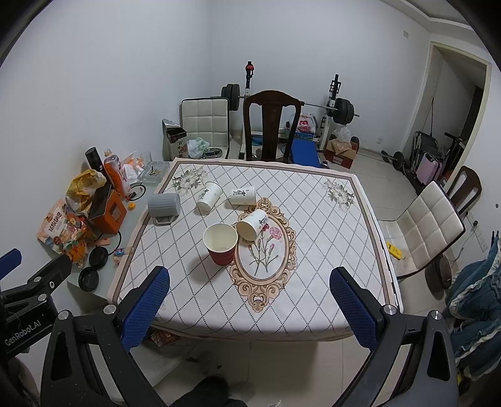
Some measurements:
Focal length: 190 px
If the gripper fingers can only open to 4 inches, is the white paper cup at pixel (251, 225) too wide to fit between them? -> no
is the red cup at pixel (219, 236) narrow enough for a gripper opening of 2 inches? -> no
